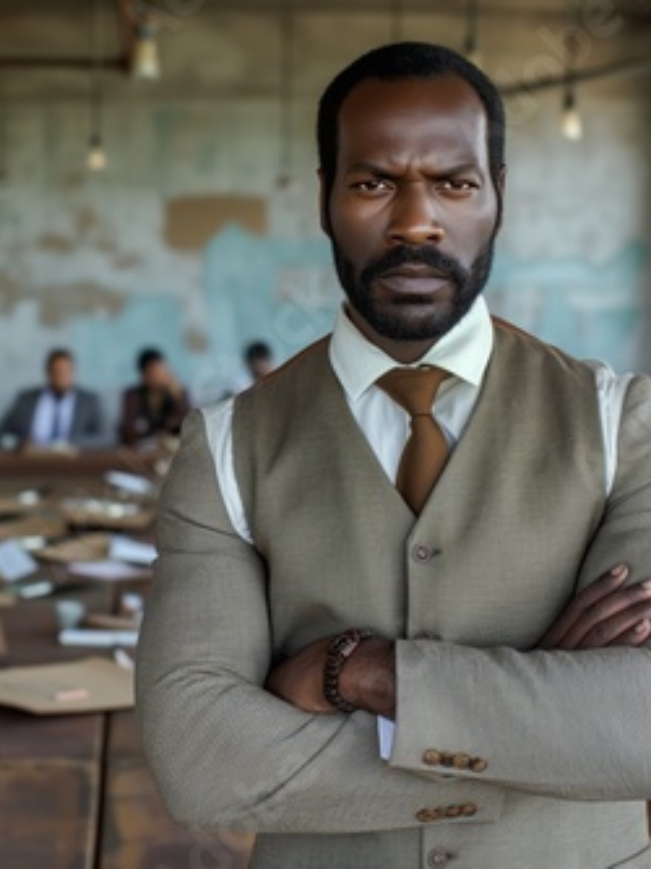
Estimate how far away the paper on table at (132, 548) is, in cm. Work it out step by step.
Edge pixels: (108, 545), (157, 556)
True size ~ 15.4 cm
Apparent size = sqrt((157 - 108)**2 + (556 - 545)**2) = 50 px
Focal length ~ 1570 px
Depth = focal length * true size / apparent size = 1570 * 15.4 / 50 = 483.6 cm
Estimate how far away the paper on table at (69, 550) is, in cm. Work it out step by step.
Edge pixels: (36, 552), (109, 544)
True size ~ 23.0 cm
Apparent size = sqrt((109 - 36)**2 + (552 - 544)**2) = 73 px
Depth = focal length * true size / apparent size = 1570 * 23.0 / 73 = 494.7 cm
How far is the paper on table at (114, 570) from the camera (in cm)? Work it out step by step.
Edge pixels: (67, 570), (151, 570)
True size ~ 24.3 cm
Apparent size = 151 - 67 = 84 px
Depth = focal length * true size / apparent size = 1570 * 24.3 / 84 = 454.2 cm
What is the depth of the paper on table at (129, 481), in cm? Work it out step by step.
Edge pixels: (104, 476), (154, 488)
True size ~ 22.0 cm
Apparent size = sqrt((154 - 104)**2 + (488 - 476)**2) = 51 px
Depth = focal length * true size / apparent size = 1570 * 22.0 / 51 = 677.3 cm
